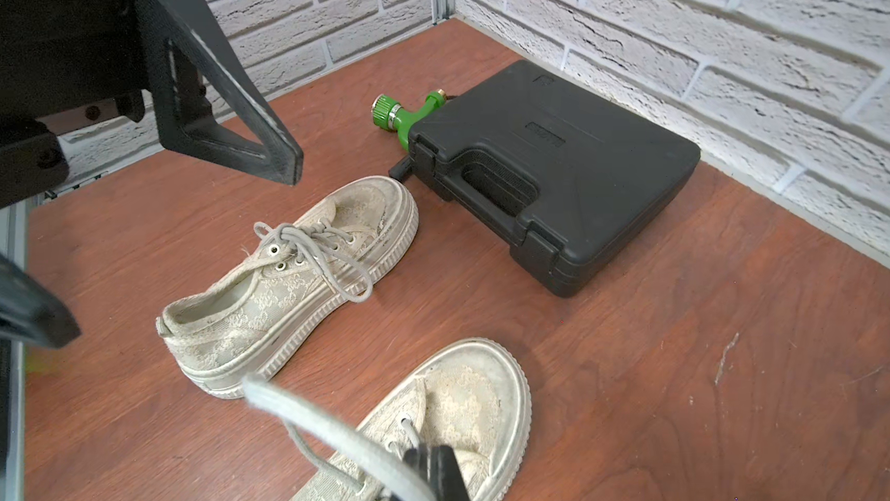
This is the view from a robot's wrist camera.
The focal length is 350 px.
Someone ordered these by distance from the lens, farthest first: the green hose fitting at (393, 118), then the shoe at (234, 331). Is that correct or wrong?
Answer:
Correct
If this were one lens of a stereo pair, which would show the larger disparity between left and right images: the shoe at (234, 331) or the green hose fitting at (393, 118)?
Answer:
The shoe
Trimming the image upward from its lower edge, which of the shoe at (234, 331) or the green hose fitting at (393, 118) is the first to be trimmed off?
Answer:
The shoe
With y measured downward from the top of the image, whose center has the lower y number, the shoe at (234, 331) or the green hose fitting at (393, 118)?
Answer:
The green hose fitting
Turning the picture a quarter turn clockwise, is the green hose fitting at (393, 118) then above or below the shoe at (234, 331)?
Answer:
Below
